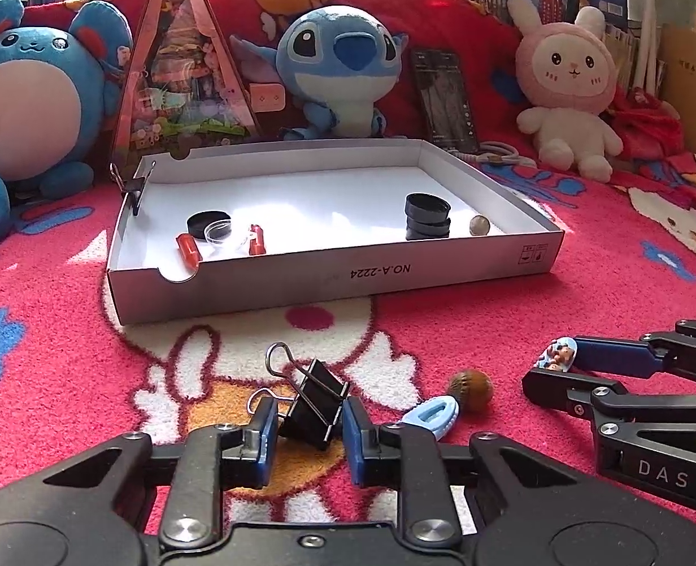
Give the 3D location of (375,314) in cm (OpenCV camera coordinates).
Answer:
(1.5, 1.7, 23.6)

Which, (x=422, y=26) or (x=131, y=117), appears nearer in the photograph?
(x=131, y=117)

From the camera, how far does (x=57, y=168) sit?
35.4 cm

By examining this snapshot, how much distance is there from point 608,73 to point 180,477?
701mm

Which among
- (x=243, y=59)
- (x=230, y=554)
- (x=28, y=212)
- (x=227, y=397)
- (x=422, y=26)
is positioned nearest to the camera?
(x=230, y=554)

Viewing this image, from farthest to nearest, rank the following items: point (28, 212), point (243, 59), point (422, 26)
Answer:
point (422, 26) > point (243, 59) > point (28, 212)

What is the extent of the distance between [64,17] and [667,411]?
60.3 centimetres

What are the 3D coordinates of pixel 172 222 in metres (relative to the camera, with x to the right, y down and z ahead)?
(-0.135, -0.048, 0.304)

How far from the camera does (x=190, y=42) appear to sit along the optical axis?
1.218 feet

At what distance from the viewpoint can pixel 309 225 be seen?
0.315 meters

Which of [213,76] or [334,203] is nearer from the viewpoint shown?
[334,203]

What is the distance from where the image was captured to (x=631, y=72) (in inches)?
23.47

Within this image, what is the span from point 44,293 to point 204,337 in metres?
0.124

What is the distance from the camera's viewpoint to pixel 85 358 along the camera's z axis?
0.181 m

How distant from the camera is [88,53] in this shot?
34.4 cm

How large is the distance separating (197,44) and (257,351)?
355mm

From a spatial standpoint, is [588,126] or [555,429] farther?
[588,126]

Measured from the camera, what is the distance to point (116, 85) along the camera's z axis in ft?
1.228

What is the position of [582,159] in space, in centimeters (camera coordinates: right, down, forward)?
(35.1, -18.6, 53.9)

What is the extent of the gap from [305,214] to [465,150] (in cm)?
32.9

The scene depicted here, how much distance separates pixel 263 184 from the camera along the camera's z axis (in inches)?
15.12

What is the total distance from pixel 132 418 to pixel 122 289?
68 mm

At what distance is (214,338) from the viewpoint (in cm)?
20.4
